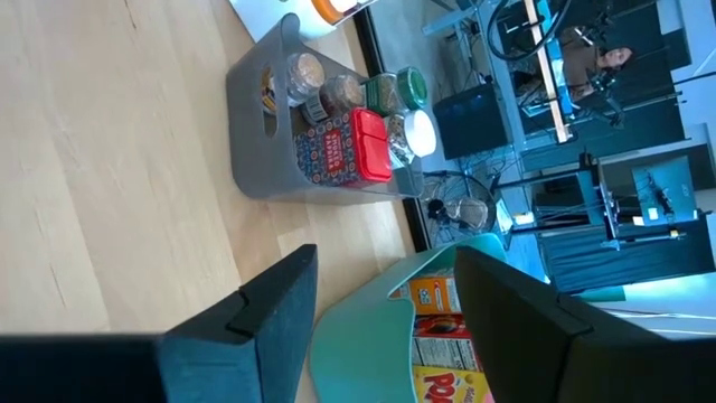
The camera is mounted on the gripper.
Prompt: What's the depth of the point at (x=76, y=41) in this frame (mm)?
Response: 230 mm

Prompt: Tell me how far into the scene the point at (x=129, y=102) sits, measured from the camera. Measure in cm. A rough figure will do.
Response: 25 cm

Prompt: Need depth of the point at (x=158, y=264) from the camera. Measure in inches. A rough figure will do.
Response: 10 in

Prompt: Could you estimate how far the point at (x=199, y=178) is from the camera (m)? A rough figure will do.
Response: 0.28 m

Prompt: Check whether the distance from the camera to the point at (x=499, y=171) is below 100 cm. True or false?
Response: false

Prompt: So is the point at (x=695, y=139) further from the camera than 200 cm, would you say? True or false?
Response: true

